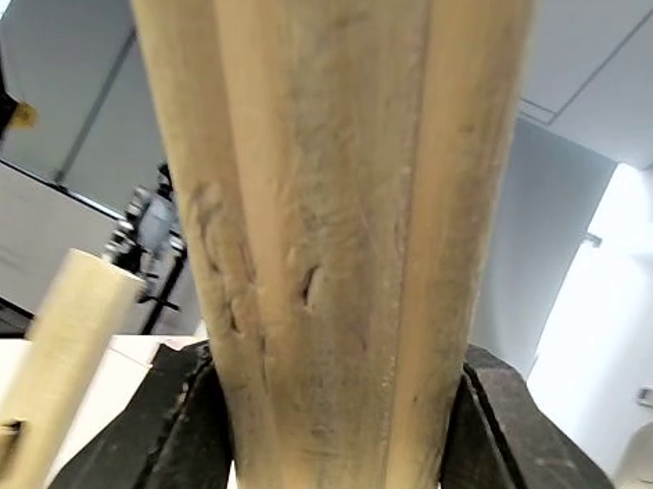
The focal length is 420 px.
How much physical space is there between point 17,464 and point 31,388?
37 mm

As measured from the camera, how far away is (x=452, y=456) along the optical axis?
0.070 metres

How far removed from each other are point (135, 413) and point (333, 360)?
0.031 meters

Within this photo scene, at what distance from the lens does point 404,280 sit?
0.188 feet

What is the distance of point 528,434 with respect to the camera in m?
0.055

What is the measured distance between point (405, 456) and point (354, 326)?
0.030 m

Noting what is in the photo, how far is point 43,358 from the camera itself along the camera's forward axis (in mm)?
214

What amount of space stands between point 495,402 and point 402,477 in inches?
0.95

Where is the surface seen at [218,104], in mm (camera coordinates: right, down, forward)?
(-13, -16, 54)

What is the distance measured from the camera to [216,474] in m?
0.070

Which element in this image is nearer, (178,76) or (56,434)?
(178,76)

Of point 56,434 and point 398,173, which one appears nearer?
point 398,173

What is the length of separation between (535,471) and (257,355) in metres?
0.042

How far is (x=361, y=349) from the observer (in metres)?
0.059

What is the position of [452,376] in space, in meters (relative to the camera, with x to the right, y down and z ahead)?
(0.020, 0.021, 0.065)

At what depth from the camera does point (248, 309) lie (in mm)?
59

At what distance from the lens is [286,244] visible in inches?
2.20

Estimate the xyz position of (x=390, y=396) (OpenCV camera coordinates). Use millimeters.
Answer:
(10, 24, 63)

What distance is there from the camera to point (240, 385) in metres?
0.066
